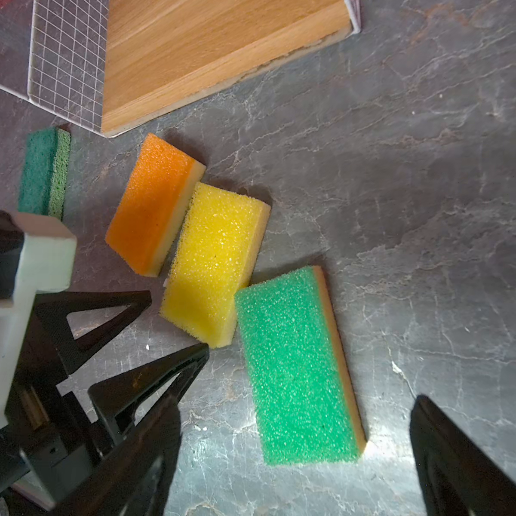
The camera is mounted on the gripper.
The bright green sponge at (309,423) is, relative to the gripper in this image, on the right.
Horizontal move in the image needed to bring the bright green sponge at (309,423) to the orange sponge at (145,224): left.
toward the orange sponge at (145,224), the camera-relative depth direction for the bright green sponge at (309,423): farther
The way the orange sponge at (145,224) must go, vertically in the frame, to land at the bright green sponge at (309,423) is down.
